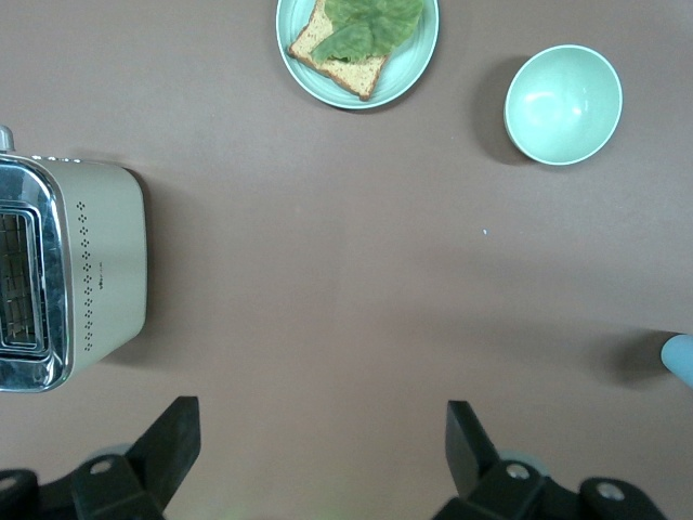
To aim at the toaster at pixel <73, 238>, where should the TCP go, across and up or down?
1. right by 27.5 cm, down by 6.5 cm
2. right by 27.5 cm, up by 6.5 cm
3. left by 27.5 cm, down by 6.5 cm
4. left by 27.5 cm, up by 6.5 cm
4. left by 27.5 cm, up by 6.5 cm

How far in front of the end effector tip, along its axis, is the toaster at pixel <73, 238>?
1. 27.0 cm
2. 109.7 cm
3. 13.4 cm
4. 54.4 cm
1. 27.0 cm

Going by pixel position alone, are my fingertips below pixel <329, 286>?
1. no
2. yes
2. yes

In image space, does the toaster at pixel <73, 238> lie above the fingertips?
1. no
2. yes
2. yes

